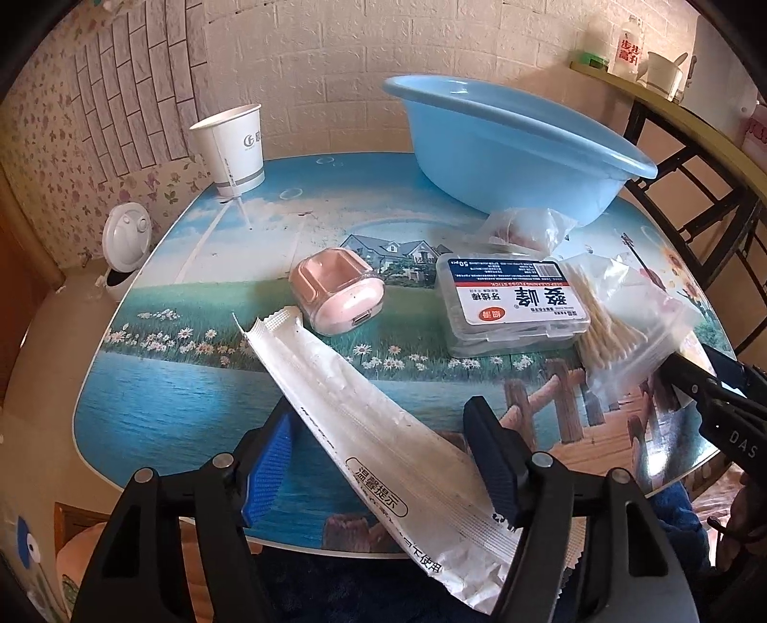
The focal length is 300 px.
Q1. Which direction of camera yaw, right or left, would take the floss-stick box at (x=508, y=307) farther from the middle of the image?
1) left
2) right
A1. 1

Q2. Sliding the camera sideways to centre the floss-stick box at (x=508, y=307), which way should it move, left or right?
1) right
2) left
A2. 1

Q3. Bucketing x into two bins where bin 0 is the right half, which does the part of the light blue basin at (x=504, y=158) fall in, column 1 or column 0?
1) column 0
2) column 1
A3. 1

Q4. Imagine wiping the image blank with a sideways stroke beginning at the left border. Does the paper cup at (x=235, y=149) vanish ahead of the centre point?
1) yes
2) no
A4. 1

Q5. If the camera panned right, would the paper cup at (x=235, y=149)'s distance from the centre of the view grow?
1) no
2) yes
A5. 2

